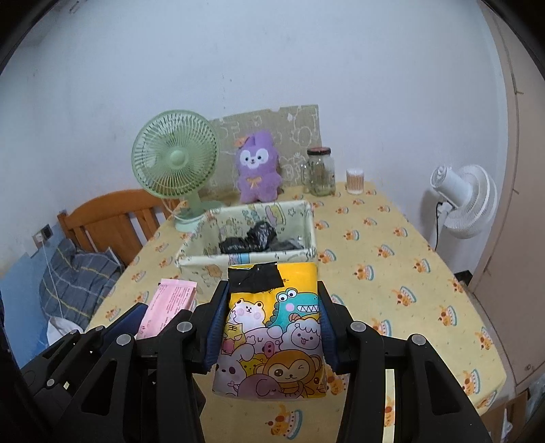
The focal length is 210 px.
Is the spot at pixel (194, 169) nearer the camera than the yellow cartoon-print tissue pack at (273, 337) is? no
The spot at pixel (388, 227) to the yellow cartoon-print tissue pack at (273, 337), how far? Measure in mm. 433 mm
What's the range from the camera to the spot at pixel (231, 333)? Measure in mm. 90 mm
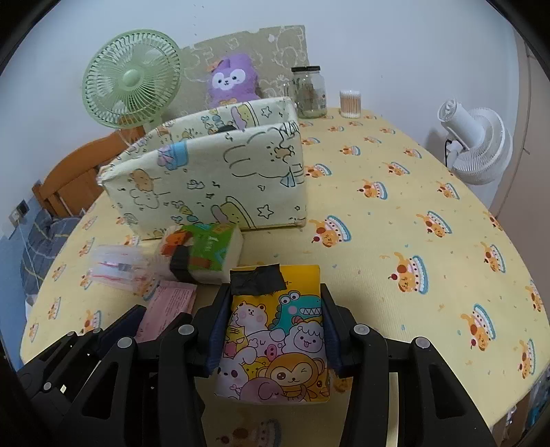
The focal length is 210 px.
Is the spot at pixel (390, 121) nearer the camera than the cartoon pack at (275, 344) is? no
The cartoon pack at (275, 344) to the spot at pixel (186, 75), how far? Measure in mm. 687 mm
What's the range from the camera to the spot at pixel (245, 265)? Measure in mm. 175 mm
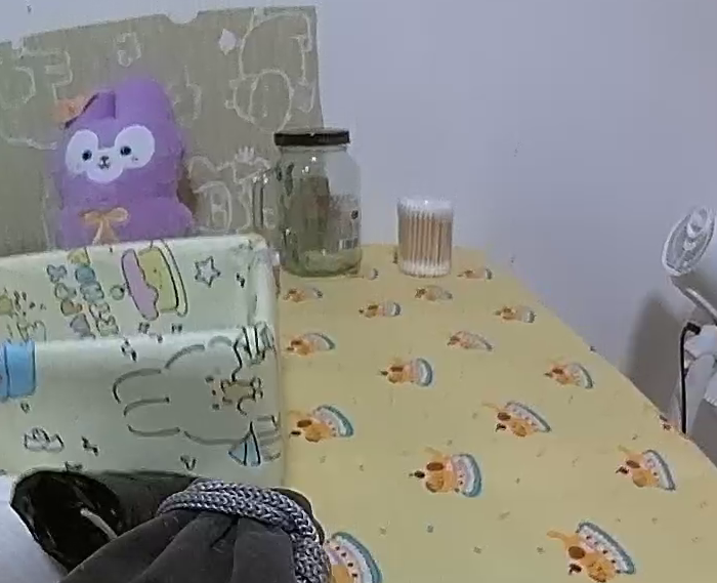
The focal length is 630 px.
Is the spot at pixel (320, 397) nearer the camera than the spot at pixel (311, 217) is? yes
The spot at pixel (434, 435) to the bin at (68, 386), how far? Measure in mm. 202 mm
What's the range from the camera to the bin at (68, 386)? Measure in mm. 198 mm
